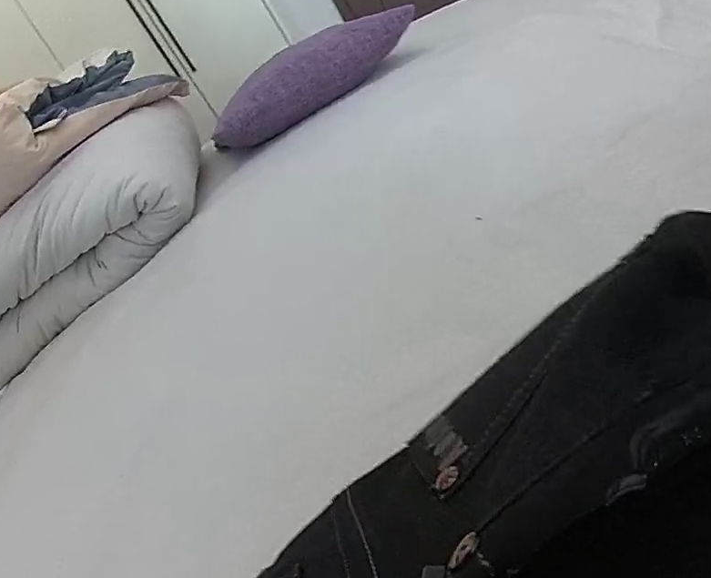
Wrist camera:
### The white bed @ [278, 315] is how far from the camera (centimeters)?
43.7 cm or so.

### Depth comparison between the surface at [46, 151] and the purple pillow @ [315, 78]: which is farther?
The more distant is the purple pillow @ [315, 78].

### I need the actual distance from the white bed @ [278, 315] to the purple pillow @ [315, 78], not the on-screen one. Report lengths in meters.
It's about 0.621 m.

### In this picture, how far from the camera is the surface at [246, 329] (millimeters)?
449 mm, roughly.

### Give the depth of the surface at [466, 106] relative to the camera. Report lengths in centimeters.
Roughly 58.3 cm from the viewpoint.

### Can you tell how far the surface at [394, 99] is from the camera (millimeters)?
I'd say 742 mm.

